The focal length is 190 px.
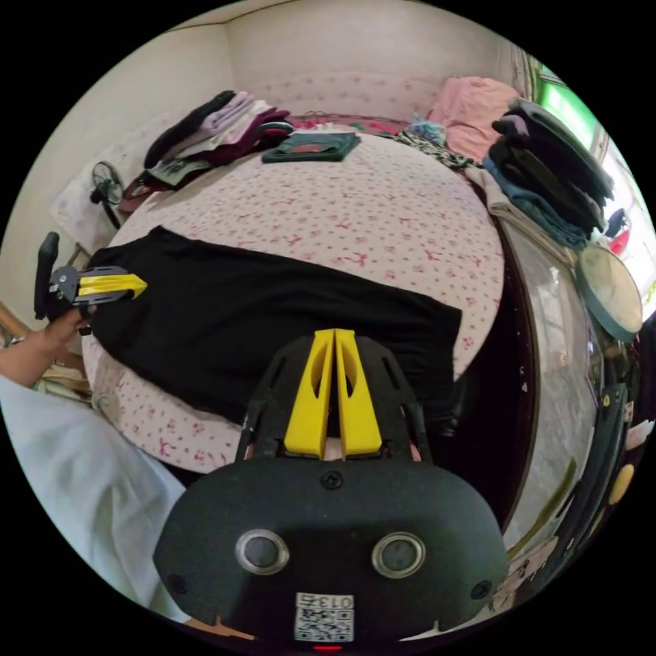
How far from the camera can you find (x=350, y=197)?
334 millimetres

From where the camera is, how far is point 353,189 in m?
0.347

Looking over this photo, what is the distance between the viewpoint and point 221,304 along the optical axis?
0.237 metres

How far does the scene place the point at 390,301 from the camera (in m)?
0.217

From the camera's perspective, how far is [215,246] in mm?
276

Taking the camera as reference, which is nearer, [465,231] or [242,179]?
[465,231]

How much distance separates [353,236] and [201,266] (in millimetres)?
256

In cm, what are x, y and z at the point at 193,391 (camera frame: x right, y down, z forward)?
(-16.7, 7.4, 19.1)

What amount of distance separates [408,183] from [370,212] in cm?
19.8

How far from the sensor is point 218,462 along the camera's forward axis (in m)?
0.165

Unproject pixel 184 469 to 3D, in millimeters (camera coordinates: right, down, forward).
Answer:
(-182, 173, 159)

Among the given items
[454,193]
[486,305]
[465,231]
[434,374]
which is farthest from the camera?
[454,193]

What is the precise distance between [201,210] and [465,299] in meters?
0.590

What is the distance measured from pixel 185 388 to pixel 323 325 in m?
0.193

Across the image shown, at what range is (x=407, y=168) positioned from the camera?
0.412 m

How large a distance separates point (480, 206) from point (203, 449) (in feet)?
2.463

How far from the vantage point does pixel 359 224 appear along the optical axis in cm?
29.6

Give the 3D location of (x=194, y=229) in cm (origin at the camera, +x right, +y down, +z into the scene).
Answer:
(-29.7, -22.2, 32.2)

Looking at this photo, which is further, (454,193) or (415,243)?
(454,193)

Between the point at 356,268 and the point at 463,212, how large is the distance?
1.121 feet

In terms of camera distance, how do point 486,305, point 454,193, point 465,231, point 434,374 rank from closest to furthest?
point 434,374, point 486,305, point 465,231, point 454,193

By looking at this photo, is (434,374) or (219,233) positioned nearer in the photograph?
(434,374)

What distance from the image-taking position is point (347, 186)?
35.3cm
